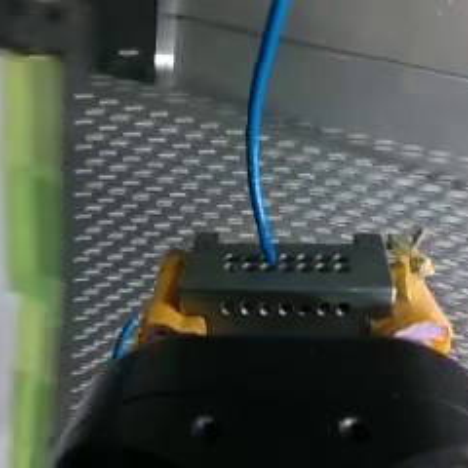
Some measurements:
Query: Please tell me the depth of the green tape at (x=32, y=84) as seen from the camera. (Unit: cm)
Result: 45.6
